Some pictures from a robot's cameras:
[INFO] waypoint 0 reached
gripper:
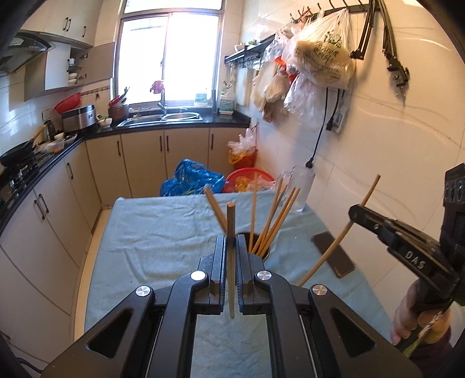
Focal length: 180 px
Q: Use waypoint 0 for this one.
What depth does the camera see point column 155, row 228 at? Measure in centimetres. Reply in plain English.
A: It's 47.2cm away.
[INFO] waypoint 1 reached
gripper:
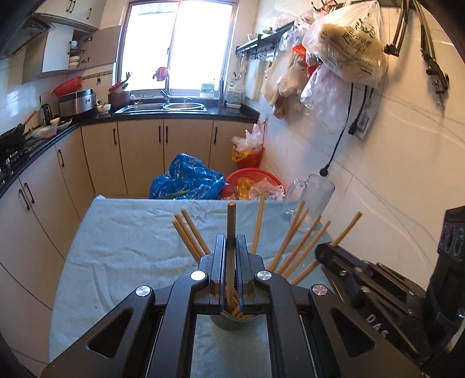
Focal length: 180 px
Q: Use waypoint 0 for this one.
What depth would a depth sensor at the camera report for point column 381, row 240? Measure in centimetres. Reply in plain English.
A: I'd estimate 12.1cm.
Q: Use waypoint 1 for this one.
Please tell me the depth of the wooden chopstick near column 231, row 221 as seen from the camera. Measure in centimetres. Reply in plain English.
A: About 13.1cm from the camera.
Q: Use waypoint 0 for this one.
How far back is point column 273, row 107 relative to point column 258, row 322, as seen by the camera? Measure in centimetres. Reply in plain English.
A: Point column 273, row 107 is 70.3cm farther back.
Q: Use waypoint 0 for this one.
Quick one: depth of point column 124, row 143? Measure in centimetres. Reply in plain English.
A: Its depth is about 121.9cm.
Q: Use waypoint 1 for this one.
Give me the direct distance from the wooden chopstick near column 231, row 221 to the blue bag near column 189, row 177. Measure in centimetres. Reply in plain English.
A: The distance is about 70.9cm.
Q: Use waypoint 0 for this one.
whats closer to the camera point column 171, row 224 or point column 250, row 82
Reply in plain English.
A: Going with point column 171, row 224.
